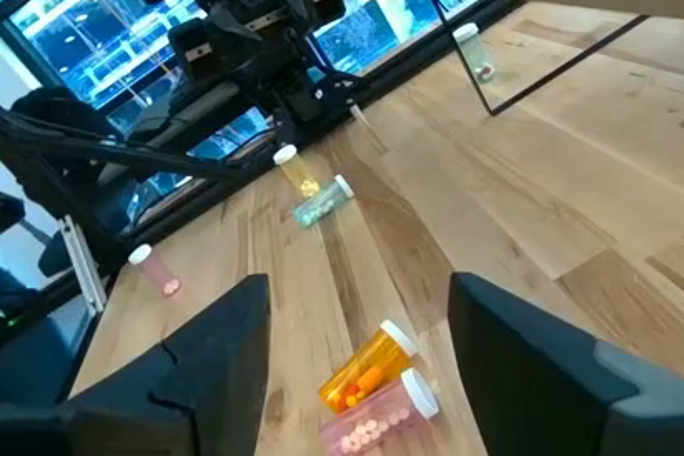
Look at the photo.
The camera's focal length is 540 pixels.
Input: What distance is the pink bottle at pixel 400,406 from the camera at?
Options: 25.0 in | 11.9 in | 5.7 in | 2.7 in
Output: 11.9 in
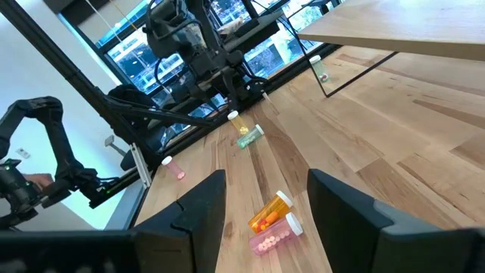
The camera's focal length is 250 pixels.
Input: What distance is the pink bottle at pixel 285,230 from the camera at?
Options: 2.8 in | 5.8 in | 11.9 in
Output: 11.9 in
